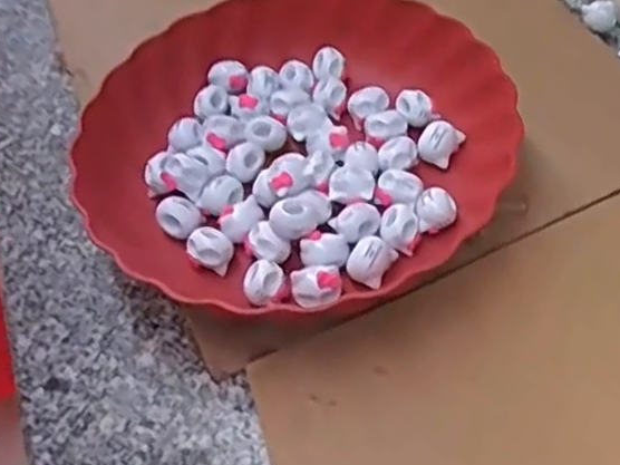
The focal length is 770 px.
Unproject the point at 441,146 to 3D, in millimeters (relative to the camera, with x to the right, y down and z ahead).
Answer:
(78, -51, 457)

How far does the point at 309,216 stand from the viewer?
418 mm

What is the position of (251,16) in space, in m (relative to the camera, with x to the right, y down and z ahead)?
(-0.038, -0.143, 0.514)

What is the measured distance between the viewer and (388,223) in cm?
42.5

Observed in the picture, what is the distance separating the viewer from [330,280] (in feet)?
1.32

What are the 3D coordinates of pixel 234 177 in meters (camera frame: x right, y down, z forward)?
(-0.044, -0.032, 0.461)

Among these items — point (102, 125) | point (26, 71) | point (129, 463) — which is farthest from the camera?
point (26, 71)

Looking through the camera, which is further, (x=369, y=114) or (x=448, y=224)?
(x=369, y=114)

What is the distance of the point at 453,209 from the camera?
427 millimetres

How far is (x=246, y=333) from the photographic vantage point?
40.5cm

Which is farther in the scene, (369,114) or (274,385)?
(369,114)

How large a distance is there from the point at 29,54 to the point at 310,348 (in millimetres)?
356

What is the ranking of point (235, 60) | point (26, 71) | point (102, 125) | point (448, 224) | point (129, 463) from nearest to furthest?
point (129, 463) → point (448, 224) → point (102, 125) → point (235, 60) → point (26, 71)

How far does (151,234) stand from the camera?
0.44 meters

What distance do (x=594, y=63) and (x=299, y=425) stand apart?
345 mm

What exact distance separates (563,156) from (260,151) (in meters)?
0.24

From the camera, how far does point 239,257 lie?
0.43 metres

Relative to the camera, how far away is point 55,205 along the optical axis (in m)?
0.49

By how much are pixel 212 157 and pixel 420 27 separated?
0.15 m

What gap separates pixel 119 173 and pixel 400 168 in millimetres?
166

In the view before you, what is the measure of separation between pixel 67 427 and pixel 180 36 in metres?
0.25

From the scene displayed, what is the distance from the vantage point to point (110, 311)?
1.444ft

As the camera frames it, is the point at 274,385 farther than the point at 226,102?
No
